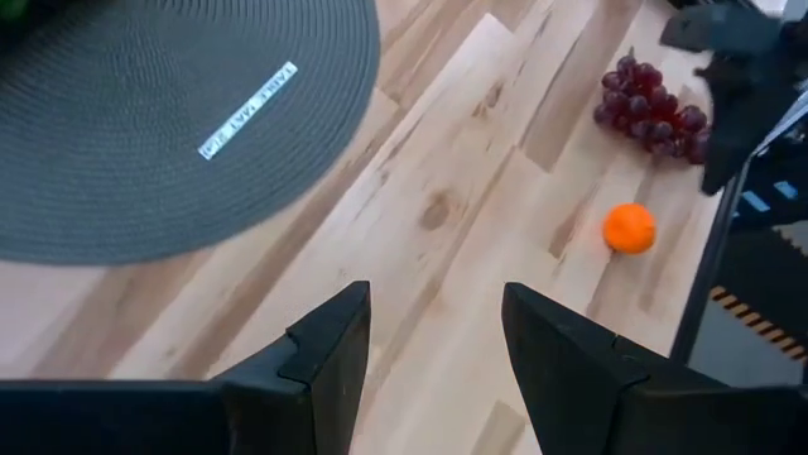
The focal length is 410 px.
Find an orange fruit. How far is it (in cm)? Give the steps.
Pixel: (629, 225)
Opposite edges: (628, 204), (628, 253)
Span in the image = 253 - 204 = 49 px
Physical span ≈ 4.2 cm
Depth = focal length * physical span / span in the image = 410 * 4.2 / 49 = 35.1 cm
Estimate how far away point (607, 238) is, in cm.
36.1
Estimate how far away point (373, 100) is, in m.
0.326
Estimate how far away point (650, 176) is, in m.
0.404
